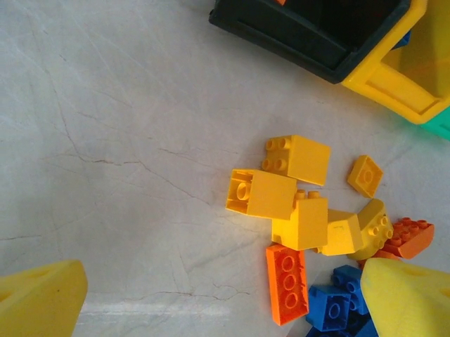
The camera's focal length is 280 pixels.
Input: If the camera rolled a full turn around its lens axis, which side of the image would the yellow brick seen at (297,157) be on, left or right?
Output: right
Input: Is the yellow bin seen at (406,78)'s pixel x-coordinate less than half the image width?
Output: no
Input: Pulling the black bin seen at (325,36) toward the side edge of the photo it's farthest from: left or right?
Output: left
